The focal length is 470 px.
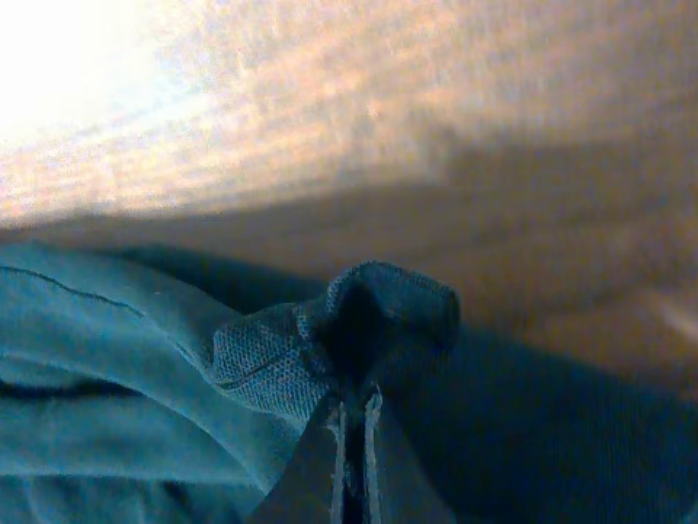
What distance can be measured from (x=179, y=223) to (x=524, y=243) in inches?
5.91

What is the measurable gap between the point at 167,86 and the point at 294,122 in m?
0.07

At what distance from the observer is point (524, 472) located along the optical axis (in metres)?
0.13

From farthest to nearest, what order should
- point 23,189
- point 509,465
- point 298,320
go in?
point 23,189
point 509,465
point 298,320

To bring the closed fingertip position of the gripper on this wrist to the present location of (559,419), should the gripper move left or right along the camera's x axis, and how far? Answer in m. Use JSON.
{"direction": "right", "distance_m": 0.058}

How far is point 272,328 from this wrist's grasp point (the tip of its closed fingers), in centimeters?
3.5

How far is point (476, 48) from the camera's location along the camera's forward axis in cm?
14.2

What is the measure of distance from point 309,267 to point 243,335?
0.06 meters

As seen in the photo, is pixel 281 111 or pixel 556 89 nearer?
pixel 556 89

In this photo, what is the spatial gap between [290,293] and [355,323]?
7.4 cm

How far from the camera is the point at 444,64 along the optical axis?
14.8 cm

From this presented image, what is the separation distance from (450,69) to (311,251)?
79 millimetres

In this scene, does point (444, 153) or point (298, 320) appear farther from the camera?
point (444, 153)

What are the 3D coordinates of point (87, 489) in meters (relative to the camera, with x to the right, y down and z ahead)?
(-0.132, 0.116, 0.240)

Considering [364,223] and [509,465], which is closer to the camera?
[509,465]

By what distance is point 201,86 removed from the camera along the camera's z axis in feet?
0.67

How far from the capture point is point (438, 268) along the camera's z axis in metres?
0.15

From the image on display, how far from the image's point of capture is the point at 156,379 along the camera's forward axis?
0.637 feet

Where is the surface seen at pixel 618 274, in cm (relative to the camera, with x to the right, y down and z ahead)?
(7.3, 0.3, 12.6)

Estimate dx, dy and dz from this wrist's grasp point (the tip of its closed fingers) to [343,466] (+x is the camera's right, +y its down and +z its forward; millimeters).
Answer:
(-2, -6, -30)

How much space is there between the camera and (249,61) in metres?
0.19

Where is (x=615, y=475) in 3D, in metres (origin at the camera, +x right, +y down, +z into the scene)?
(0.071, 0.057, 0.124)

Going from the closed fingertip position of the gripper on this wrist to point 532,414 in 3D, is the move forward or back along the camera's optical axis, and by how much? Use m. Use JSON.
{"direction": "forward", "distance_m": 0.041}

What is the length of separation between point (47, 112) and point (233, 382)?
23.4 centimetres

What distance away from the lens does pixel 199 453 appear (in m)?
0.19

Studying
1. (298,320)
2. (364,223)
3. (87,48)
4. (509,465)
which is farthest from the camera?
(87,48)

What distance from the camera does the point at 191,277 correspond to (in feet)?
0.70
